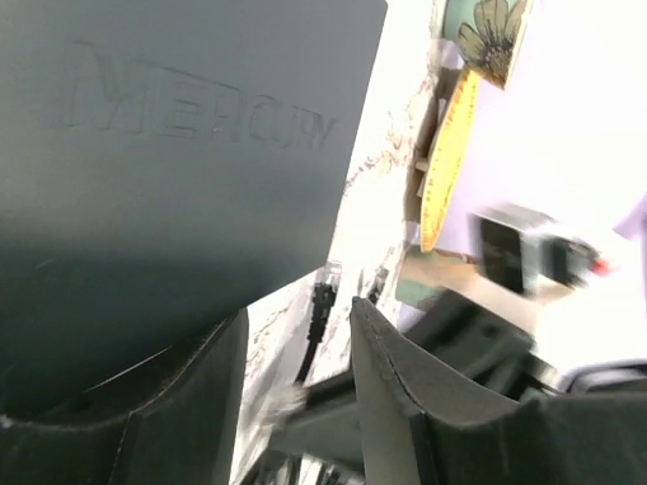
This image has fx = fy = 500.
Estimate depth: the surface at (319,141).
~16.0 cm
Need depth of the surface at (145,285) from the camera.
~9.5 cm
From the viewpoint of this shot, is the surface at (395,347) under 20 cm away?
yes
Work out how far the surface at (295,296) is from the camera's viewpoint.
~25.3 cm
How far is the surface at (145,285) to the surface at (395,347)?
~5.1 cm
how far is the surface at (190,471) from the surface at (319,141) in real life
~10.6 cm
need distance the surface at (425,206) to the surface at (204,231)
~37.9 cm
